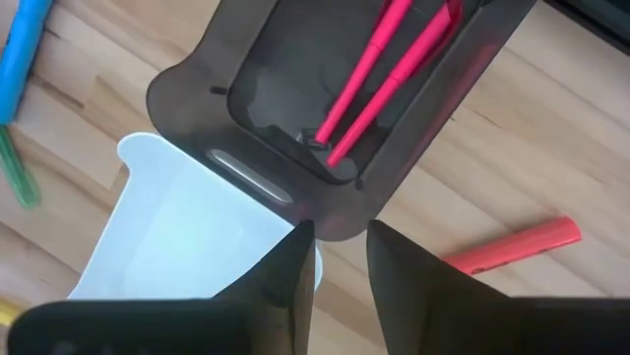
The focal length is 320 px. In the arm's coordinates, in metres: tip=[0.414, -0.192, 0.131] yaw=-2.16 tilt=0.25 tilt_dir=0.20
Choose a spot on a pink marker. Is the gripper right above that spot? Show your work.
Pink marker: at (370, 57)
Where the gripper would land: (360, 172)
Gap right in the picture ≈ 0.005 m
Gap up in the picture ≈ 0.081 m
Picture right, in the arm's axes = (cos(yaw), sin(yaw)) = (cos(-2.16), sin(-2.16)) = (-0.556, -0.831)
Picture up, in the arm's axes = (-sin(yaw), cos(yaw)) = (0.831, -0.556)
Move = gap right · picture right + gap up · picture up = 0.005 · (-0.556, -0.831) + 0.081 · (0.831, -0.556) = (0.065, -0.049) m
Goal = tip + move = (0.414, -0.192) + (0.065, -0.049) = (0.479, -0.241) m
Length of the move = √(0.065² + (-0.049)²) = 0.081 m
Lined up (within 0.02 m)? 0.081 ≥ 0.02, so no
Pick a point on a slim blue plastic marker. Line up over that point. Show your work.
Slim blue plastic marker: at (27, 26)
Where the gripper would land: (360, 172)
Gap right in the picture ≈ -0.255 m
Gap up in the picture ≈ 0.110 m
Picture right, in the arm's axes = (cos(yaw), sin(yaw)) = (cos(-2.16), sin(-2.16)) = (-0.556, -0.831)
Picture up, in the arm's axes = (-sin(yaw), cos(yaw)) = (0.831, -0.556)
Move = gap right · picture right + gap up · picture up = -0.255 · (-0.556, -0.831) + 0.110 · (0.831, -0.556) = (0.233, 0.151) m
Goal = tip + move = (0.414, -0.192) + (0.233, 0.151) = (0.647, -0.041) m
Length of the move = √(0.233² + 0.151²) = 0.278 m
Lined up before the move (within 0.02 m)? 0.278 ≥ 0.02, so no
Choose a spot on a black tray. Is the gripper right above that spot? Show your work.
Black tray: at (239, 103)
Where the gripper would land: (360, 172)
Gap right in the picture ≈ -0.094 m
Gap up in the picture ≈ 0.052 m
Picture right, in the arm's axes = (cos(yaw), sin(yaw)) = (cos(-2.16), sin(-2.16)) = (-0.556, -0.831)
Picture up, in the arm's axes = (-sin(yaw), cos(yaw)) = (0.831, -0.556)
Move = gap right · picture right + gap up · picture up = -0.094 · (-0.556, -0.831) + 0.052 · (0.831, -0.556) = (0.095, 0.049) m
Goal = tip + move = (0.414, -0.192) + (0.095, 0.049) = (0.509, -0.143) m
Length of the move = √(0.095² + 0.049²) = 0.107 m
Lined up (within 0.02 m)? 0.107 ≥ 0.02, so no
